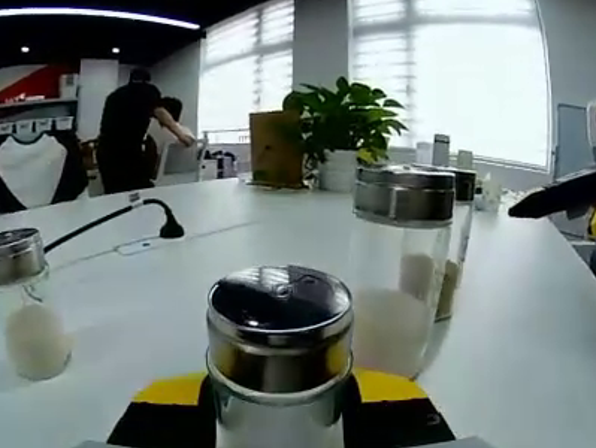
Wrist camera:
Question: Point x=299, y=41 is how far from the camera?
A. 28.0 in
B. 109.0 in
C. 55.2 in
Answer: B

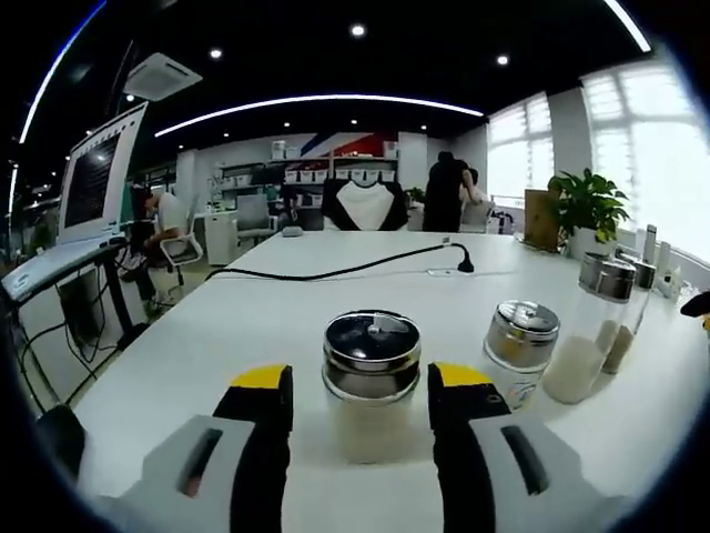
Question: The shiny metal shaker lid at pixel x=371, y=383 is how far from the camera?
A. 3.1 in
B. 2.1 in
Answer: A

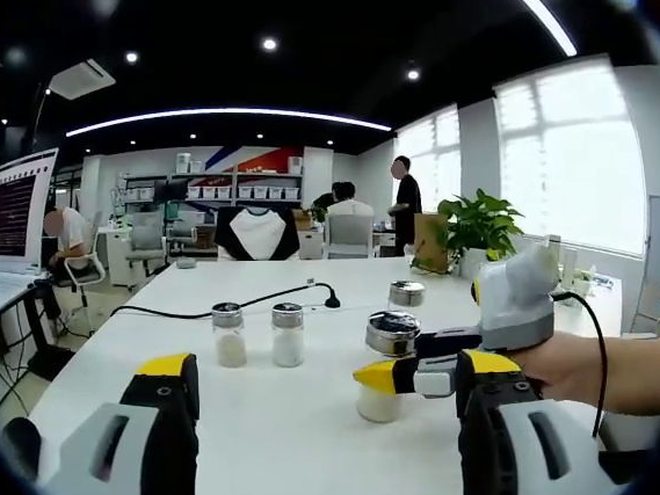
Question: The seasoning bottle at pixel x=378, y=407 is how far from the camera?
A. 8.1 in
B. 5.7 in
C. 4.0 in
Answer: A

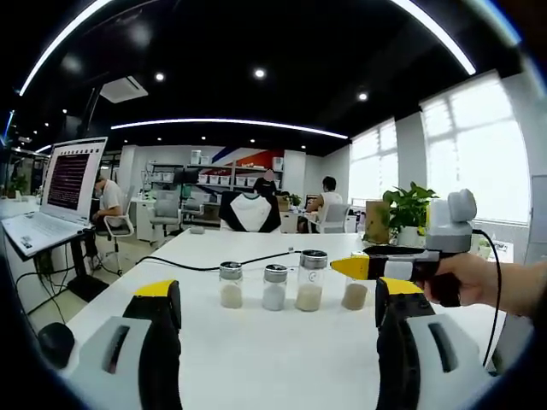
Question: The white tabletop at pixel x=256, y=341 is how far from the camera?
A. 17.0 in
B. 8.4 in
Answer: B

